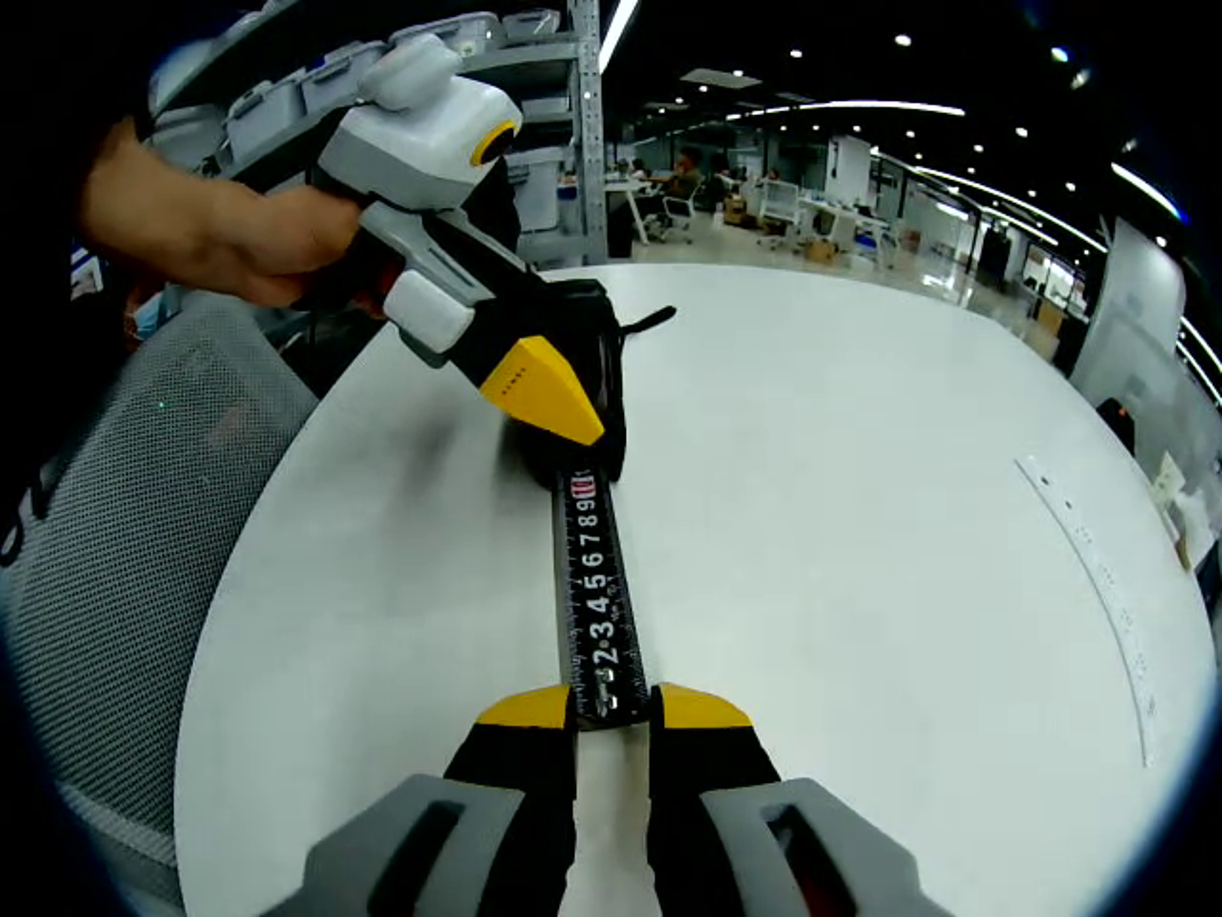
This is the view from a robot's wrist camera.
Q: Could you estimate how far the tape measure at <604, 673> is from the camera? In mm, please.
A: 113
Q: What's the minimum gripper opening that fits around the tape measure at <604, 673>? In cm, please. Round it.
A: 2
